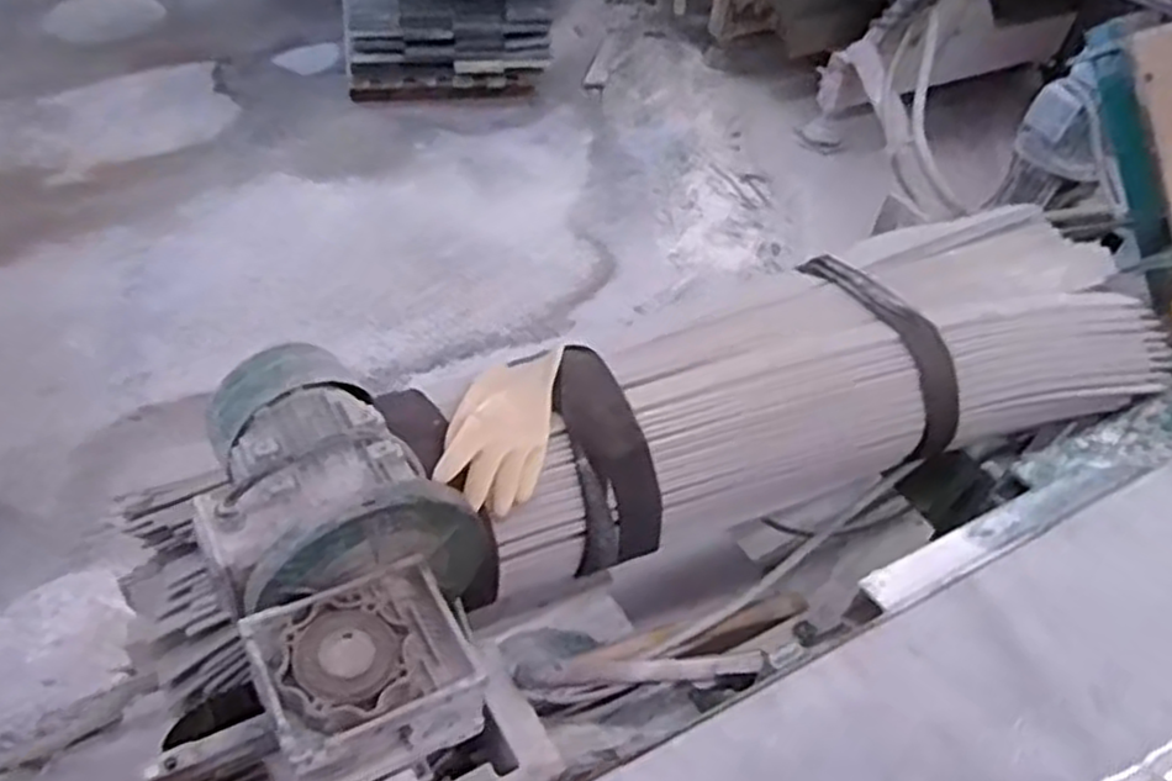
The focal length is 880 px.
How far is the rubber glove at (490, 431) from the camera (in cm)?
99.6
